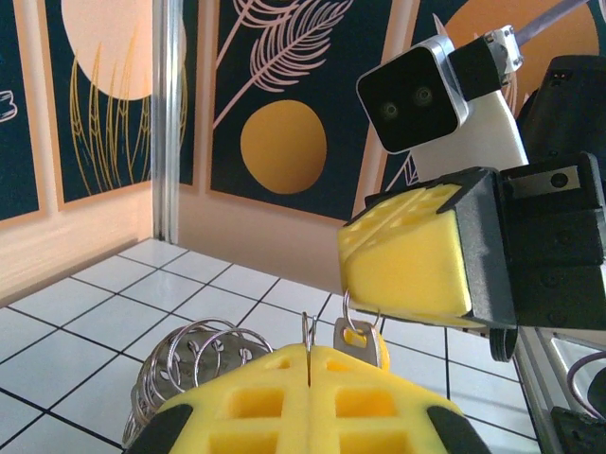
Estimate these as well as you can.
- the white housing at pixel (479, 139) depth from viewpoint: 0.175 m
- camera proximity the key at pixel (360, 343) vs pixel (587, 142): The key at pixel (360, 343)
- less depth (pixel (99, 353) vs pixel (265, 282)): Pixel (99, 353)
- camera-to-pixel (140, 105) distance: 0.712 m
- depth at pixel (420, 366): 0.523 m
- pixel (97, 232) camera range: 0.682 m
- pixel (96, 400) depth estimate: 0.398 m
